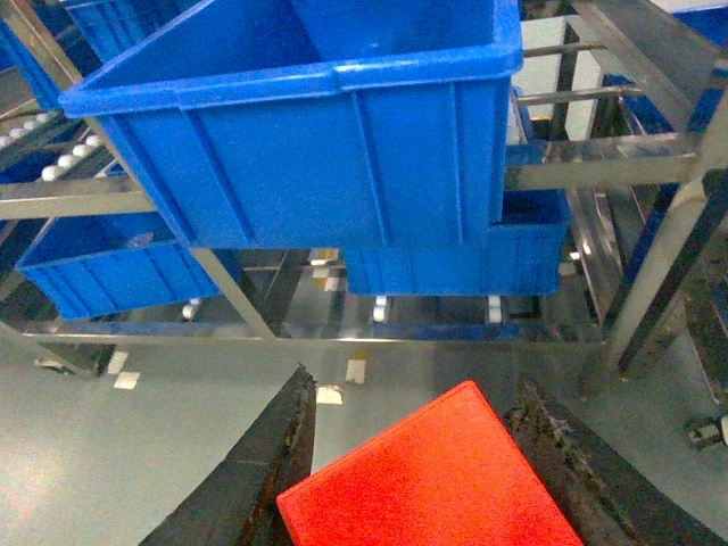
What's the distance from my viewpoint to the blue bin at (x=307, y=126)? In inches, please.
Roughly 13.4 in
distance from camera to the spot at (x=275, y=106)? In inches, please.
Roughly 13.0 in
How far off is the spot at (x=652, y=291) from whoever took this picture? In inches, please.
Roughly 26.9 in
